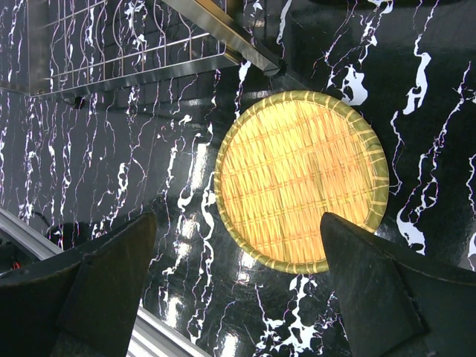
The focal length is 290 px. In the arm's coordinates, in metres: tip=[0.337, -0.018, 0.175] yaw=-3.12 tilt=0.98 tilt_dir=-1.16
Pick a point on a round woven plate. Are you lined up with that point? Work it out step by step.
Round woven plate: pixel (301, 156)
Going straight down, the gripper lands at: (318, 202)
Gap right in the picture ≈ -0.016 m
Gap up in the picture ≈ 0.045 m
Picture right, in the arm's axes = (cos(yaw), sin(yaw)) = (cos(-3.12), sin(-3.12)) = (-1.000, -0.022)
Picture up, in the arm's axes = (-sin(yaw), cos(yaw)) = (0.022, -1.000)
Move = gap right × picture right + gap up × picture up = -0.016 × (-1.000, -0.022) + 0.045 × (0.022, -1.000) = (0.017, -0.045) m
Target = tip + move = (0.337, -0.018) + (0.017, -0.045) = (0.354, -0.063) m
Length of the move = √(0.017² + (-0.045)²) = 0.048 m
Lined up (within 0.02 m)? 0.048 ≥ 0.02, so no
